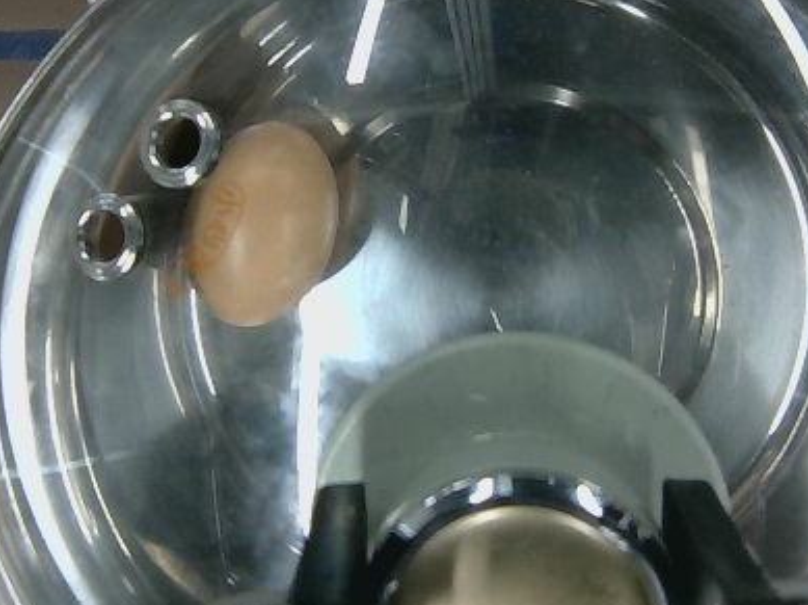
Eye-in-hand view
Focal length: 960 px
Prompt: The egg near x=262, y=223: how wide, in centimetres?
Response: 4.1 centimetres

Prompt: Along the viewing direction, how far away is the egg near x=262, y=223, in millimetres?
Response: 256 millimetres

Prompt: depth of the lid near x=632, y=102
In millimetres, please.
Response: 283 millimetres

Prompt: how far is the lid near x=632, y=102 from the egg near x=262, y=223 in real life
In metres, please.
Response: 0.112 metres

